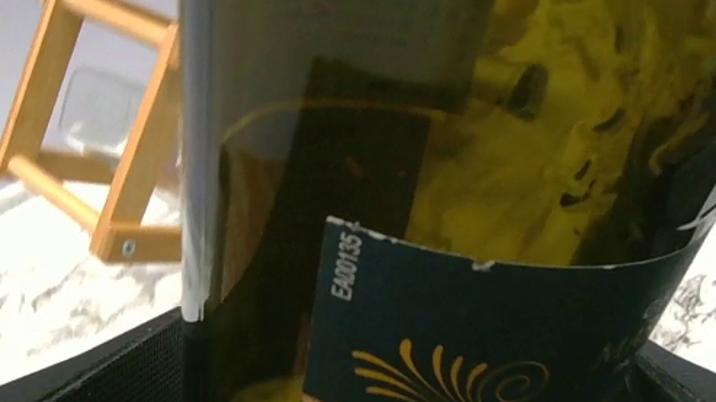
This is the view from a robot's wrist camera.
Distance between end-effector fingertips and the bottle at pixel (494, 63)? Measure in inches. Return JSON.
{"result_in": 3.7}

